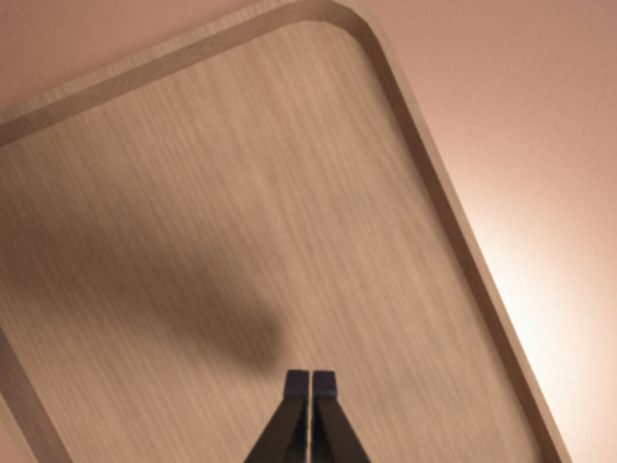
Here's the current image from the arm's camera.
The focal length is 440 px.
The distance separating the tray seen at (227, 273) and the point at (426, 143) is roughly 4.1in.
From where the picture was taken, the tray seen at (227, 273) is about 7.9in away.
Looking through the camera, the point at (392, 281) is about 8.1in away.
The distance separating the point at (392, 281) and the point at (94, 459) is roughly 6.2in.
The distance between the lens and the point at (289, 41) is 8.0in.
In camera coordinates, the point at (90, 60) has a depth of 7.8in.
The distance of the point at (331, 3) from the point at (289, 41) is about 1.0in.
